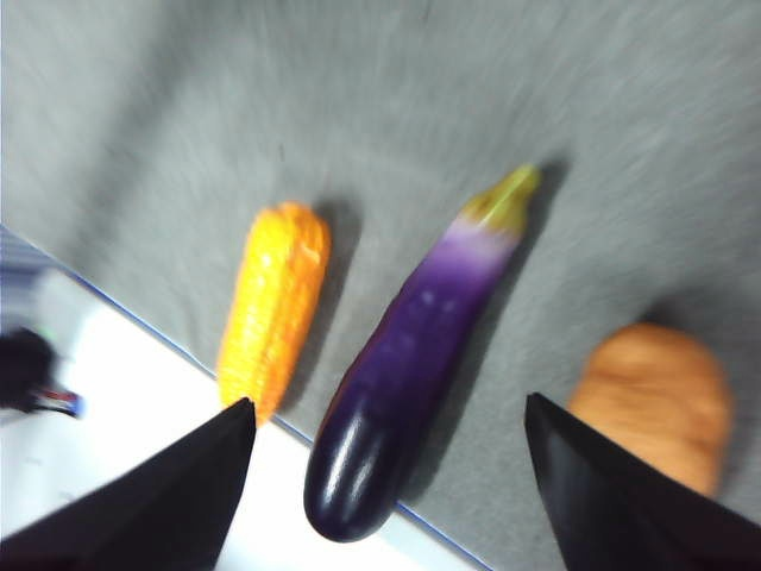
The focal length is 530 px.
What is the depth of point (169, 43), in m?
0.412
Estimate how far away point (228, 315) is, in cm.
35.9
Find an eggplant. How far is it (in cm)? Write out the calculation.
Location: (409, 356)
Opposite edges: (324, 537), (488, 189)
Apparent span = √((488 - 324)² + (537 - 189)²) = 385 px
Actual span ≈ 17.8 cm
Depth = focal length · actual span / apparent span = 530 · 17.8 / 385 = 24.5 cm
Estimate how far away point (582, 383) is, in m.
0.207
